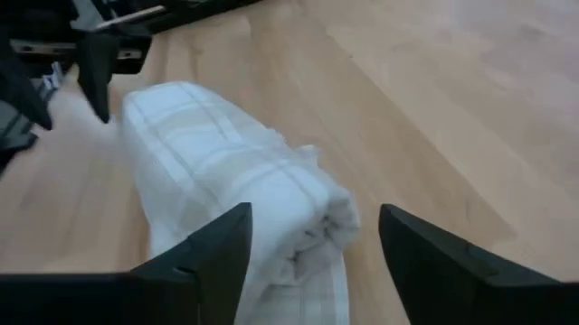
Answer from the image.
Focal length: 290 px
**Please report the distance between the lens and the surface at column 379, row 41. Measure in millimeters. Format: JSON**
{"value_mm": 362}

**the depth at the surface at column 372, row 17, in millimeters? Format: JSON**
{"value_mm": 410}

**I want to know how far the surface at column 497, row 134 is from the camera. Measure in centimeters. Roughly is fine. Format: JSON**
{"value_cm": 23}

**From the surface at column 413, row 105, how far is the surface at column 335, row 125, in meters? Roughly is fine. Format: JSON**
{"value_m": 0.07}

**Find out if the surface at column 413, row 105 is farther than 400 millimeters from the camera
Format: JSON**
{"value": false}

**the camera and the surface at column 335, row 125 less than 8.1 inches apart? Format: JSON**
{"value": false}

